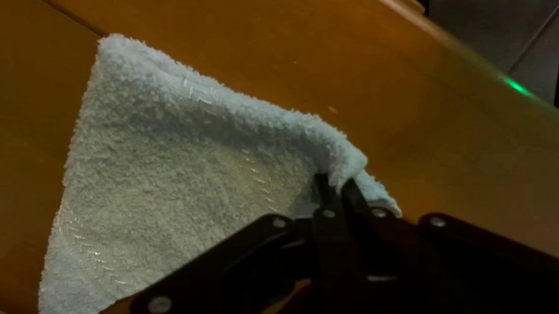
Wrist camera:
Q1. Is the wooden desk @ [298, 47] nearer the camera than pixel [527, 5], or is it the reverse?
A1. the wooden desk @ [298, 47]

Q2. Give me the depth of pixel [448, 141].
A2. 186mm

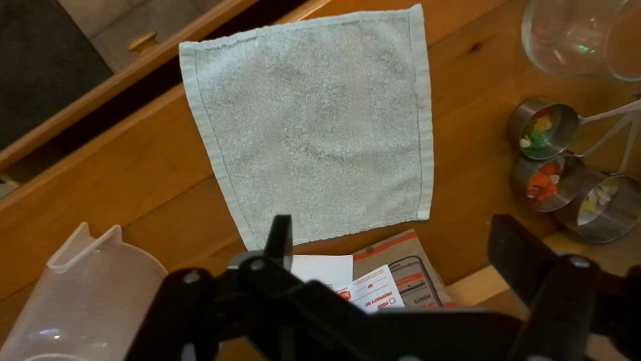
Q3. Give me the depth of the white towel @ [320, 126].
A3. 372mm

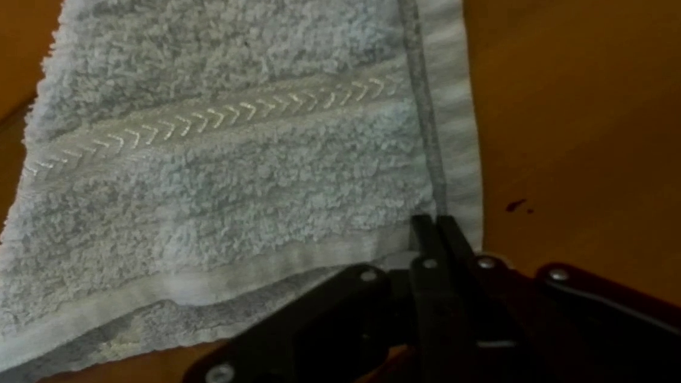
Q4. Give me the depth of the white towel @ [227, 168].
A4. 165mm

